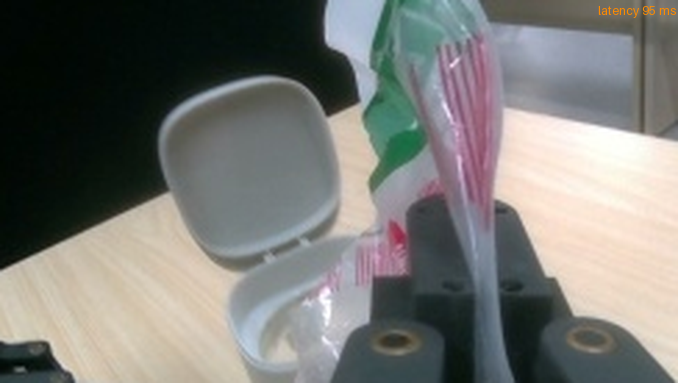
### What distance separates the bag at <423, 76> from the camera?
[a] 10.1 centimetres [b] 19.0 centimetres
[a] 10.1 centimetres

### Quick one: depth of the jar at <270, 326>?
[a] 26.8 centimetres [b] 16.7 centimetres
[a] 26.8 centimetres

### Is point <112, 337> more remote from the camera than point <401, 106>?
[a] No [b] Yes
[b] Yes

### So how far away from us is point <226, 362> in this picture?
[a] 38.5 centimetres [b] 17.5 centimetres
[a] 38.5 centimetres

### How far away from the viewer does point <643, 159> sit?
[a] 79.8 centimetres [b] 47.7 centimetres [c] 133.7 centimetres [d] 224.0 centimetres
[b] 47.7 centimetres

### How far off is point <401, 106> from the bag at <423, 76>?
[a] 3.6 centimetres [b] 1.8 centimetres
[b] 1.8 centimetres

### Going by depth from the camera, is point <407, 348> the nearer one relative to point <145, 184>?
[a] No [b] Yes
[b] Yes

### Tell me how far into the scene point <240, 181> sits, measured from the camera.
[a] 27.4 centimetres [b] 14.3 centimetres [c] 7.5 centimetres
[a] 27.4 centimetres

